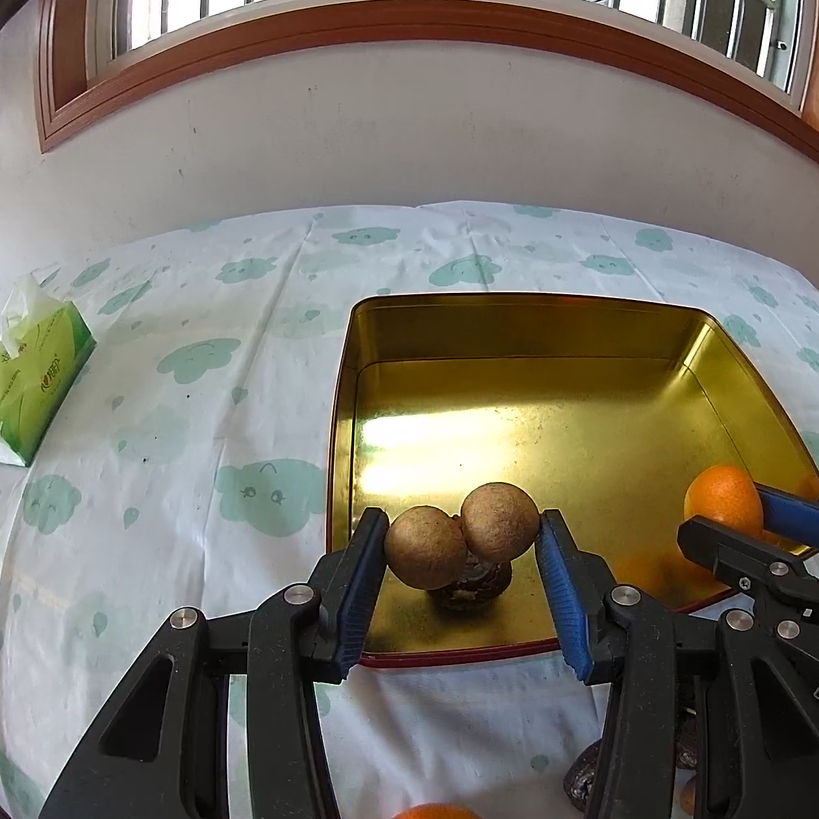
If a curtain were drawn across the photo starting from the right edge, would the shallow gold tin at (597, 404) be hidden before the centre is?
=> yes
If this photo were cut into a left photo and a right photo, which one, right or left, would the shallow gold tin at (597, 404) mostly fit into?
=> right
